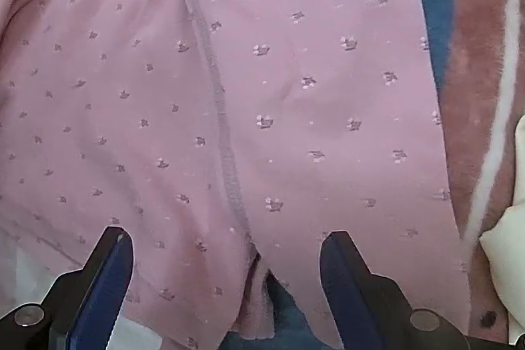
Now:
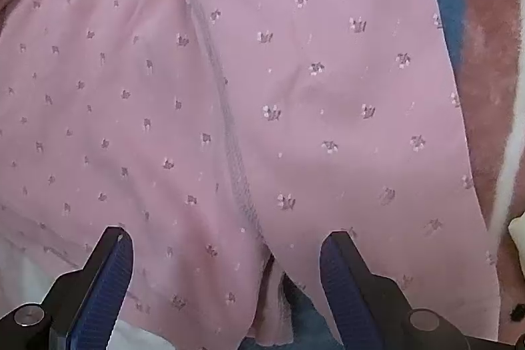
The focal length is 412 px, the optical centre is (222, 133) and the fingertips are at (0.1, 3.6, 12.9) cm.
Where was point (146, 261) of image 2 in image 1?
[138, 254]
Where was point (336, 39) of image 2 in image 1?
[328, 55]
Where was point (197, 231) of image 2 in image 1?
[188, 228]
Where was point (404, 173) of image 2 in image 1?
[385, 183]
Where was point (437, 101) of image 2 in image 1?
[420, 118]
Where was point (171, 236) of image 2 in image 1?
[163, 231]
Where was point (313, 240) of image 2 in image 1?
[303, 241]
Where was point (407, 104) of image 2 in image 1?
[391, 119]
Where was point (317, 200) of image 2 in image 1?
[302, 204]
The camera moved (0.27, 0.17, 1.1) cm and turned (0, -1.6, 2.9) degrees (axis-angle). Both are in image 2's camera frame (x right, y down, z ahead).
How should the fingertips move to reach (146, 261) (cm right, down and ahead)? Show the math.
Match in image 1: (138, 254)
Lens distortion: small
With the camera's turn undone = (138, 254) rotated by (0, 1.6, -2.9) degrees = (156, 257)
Disparity in x = 156 - 146 = 10 px
Pixels from centre = 156 - 222 = -66 px
Depth = (focal length * move right - pixels from centre * move ahead) / disparity = (412 * 0.27 - (-66) * 1.1) / 10 = (111.24 - (-72.6)) / 10 = 183.84 / 10 = 18.4 cm
Right of the camera ≈ -3.6 cm
Down from the camera ≈ 6.0 cm
From the fingertips = (right, down, depth) - fingertips = (-3.6, 6.0, 18.4) - (0.1, 3.6, 12.9) = (-3.7, 2.4, 5.5) cm
Between the fingers? no
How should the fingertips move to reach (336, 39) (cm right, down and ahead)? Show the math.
Match in image 1: (328, 55)
Lens distortion: too large to triangulate
Depth by eye ≈ 14.7 cm
Right of the camera ≈ 4.3 cm
Down from the camera ≈ -3.5 cm
From the fingertips = (right, down, depth) - fingertips = (4.3, -3.5, 14.7) - (0.1, 3.6, 12.9) = (4.2, -7.1, 1.8) cm
Between the fingers? no
